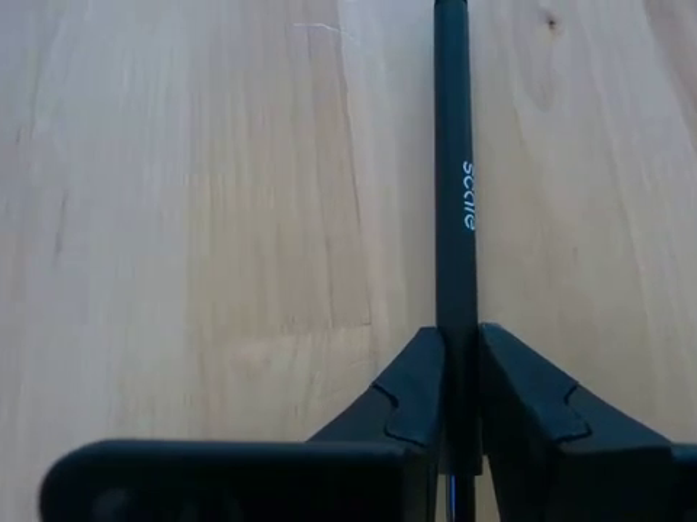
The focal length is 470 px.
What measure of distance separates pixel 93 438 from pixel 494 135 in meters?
0.13

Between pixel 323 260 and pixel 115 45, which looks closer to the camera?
pixel 323 260

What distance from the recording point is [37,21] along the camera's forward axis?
0.526 ft

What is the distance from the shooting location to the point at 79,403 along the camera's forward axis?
12.2cm

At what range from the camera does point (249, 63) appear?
14.8 centimetres

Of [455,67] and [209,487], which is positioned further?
[455,67]

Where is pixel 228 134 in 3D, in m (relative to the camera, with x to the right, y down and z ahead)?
(-0.034, -0.037, 0.141)

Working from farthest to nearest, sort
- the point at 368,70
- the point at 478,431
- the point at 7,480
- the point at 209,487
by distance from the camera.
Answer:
the point at 368,70
the point at 7,480
the point at 478,431
the point at 209,487

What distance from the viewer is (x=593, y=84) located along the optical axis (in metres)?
0.13

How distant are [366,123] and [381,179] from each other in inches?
0.72

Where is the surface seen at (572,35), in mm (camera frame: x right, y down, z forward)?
(69, -70, 138)

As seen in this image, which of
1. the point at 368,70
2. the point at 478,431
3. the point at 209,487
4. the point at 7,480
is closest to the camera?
the point at 209,487

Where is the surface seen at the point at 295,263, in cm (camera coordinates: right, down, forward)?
(-1.4, 0.1, 12.7)

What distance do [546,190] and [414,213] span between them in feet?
0.12

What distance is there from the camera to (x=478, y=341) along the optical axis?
9.8cm

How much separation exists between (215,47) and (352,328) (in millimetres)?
99

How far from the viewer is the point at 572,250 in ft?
0.40

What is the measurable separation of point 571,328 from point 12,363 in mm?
142

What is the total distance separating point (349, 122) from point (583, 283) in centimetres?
7.9

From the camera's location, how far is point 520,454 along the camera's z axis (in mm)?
60

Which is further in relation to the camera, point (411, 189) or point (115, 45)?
point (115, 45)

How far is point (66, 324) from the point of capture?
128 millimetres

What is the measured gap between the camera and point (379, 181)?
13.1cm
